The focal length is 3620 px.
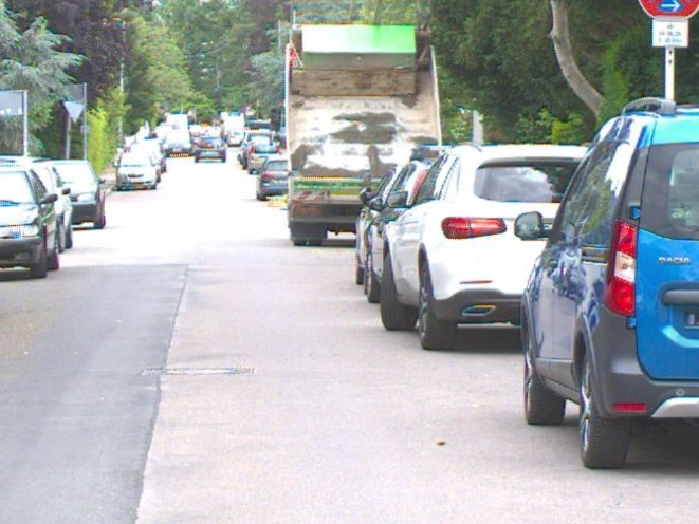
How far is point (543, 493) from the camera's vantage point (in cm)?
1671

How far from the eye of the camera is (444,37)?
197 feet

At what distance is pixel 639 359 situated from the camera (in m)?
17.4

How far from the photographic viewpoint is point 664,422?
17.4 metres

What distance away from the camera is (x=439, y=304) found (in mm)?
30789

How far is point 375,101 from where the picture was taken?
5991 centimetres
